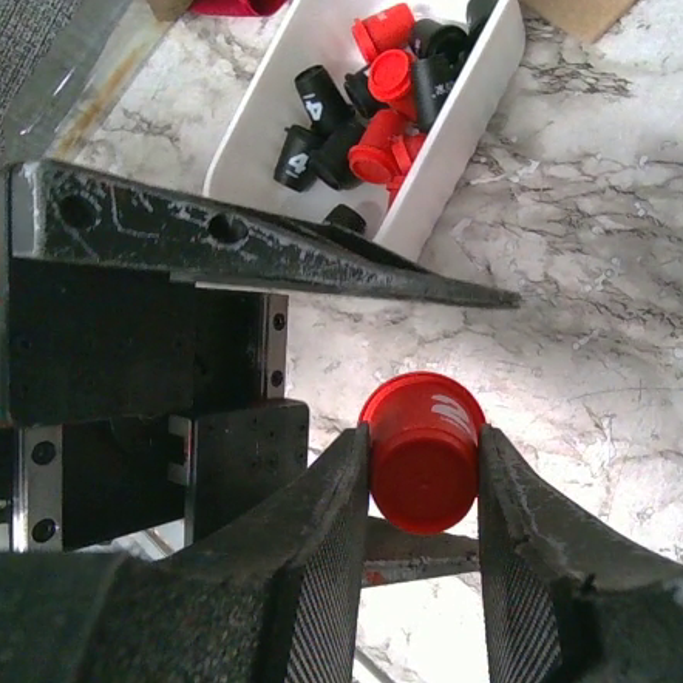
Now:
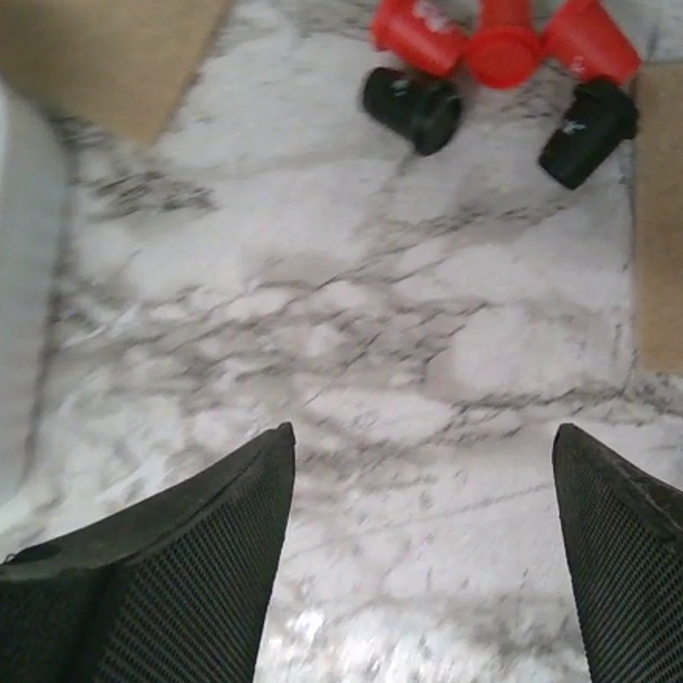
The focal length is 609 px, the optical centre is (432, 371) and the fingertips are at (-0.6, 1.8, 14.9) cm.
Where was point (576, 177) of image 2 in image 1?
out of view
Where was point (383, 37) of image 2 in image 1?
out of view
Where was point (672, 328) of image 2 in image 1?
out of view
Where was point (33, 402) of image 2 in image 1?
[439, 215]
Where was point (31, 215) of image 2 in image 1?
[497, 72]
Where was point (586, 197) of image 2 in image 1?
out of view
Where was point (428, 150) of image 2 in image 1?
out of view
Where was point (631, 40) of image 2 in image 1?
out of view
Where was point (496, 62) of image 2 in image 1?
out of view
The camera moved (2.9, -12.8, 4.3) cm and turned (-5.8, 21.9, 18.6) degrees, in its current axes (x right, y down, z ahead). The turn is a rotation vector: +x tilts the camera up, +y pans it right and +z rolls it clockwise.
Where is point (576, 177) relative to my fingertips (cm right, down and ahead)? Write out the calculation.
Same point in image 1: out of view, so can't triangulate
Depth by eye ≈ 28.7 cm
Right of the camera = (x − centre x) × depth ÷ focal length = (576 − 432) × 28.7 ÷ 609 = 6.8 cm
Down from the camera = (y − centre y) × depth ÷ focal length = (177 − 371) × 28.7 ÷ 609 = -9.1 cm
From the fingertips = (right, down, depth) − fingertips = (6.8, -9.1, 28.7) − (-0.6, 1.8, 14.9) = (7.4, -10.9, 13.8) cm
Between the fingers? no
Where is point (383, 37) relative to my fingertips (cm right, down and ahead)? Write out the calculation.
Same point in image 1: out of view, so can't triangulate
Depth by eye ≈ 28.7 cm
Right of the camera ≈ -2.3 cm
Down from the camera ≈ -15.9 cm
From the fingertips = (right, down, depth) − fingertips = (-2.3, -15.9, 28.7) − (-0.6, 1.8, 14.9) = (-1.7, -17.7, 13.8) cm
Between the fingers? no
